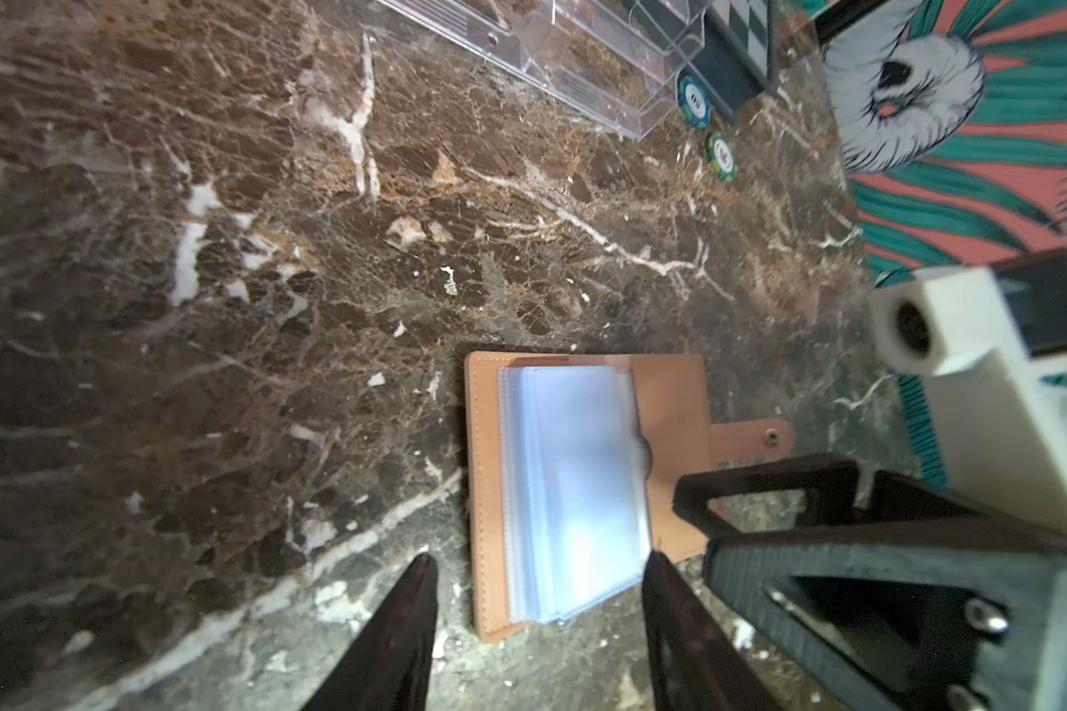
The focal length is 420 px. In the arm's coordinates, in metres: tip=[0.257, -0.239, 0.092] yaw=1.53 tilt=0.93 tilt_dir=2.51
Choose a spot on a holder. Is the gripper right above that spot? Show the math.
Holder: pixel (571, 480)
Spot straight below the gripper: (405, 533)
Error right in the image ≈ 0.069 m
Error up in the image ≈ 0.015 m
Image right, in the arm's axes = (cos(yaw), sin(yaw)) = (cos(1.53), sin(1.53)) = (0.041, 0.999)
Image up, in the arm's axes = (-sin(yaw), cos(yaw)) = (-0.999, 0.041)
Move = error right × image right + error up × image up = 0.069 × (0.041, 0.999) + 0.015 × (-0.999, 0.041) = (-0.012, 0.070) m
Goal = tip + move = (0.257, -0.239) + (-0.012, 0.070) = (0.245, -0.169) m
Distance to move = √((-0.012)² + 0.070²) = 0.071 m
Lined up (within 0.02 m)? 0.071 ≥ 0.02, so no
